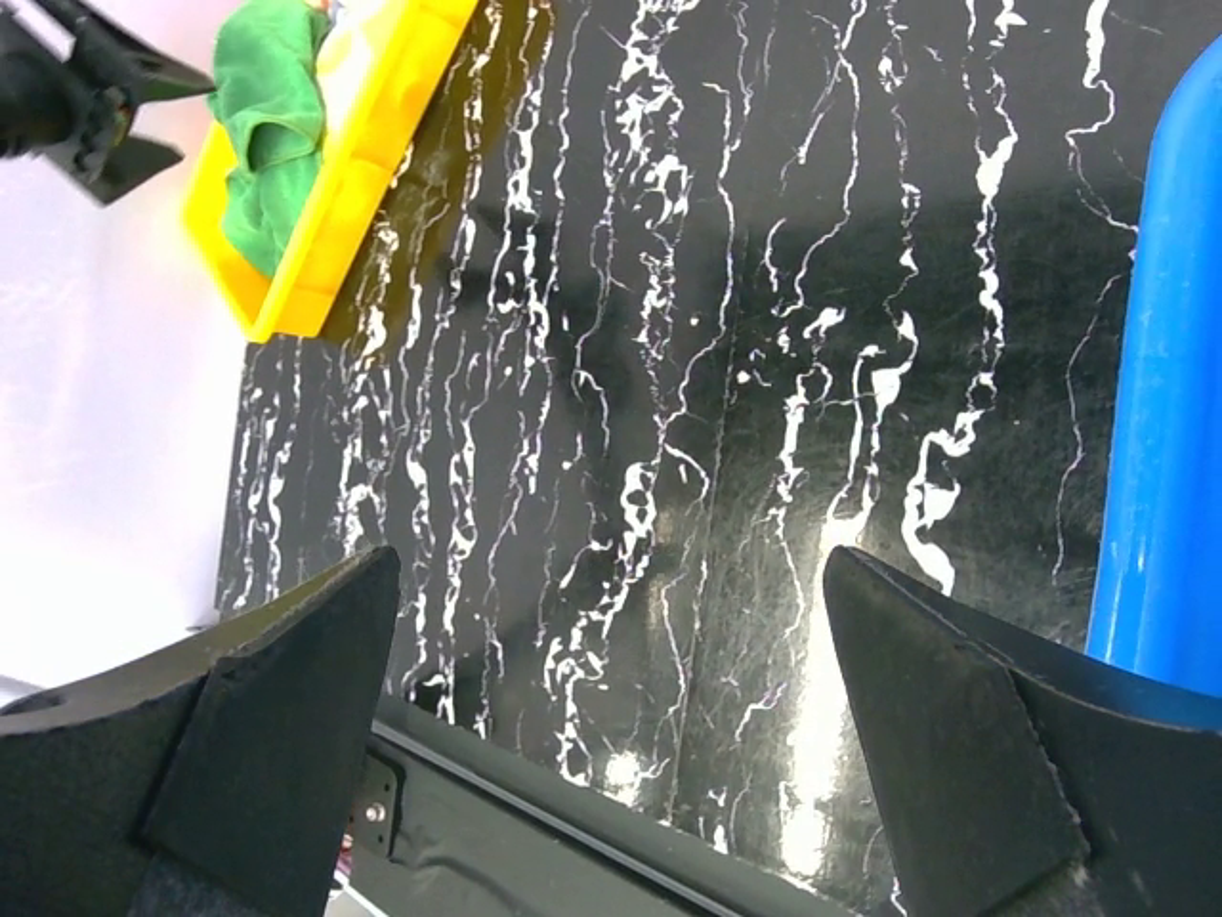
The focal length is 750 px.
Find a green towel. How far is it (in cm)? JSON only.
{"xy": [264, 104], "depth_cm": 61.2}
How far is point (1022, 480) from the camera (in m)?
0.325
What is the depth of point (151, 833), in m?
0.071
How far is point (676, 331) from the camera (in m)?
0.445
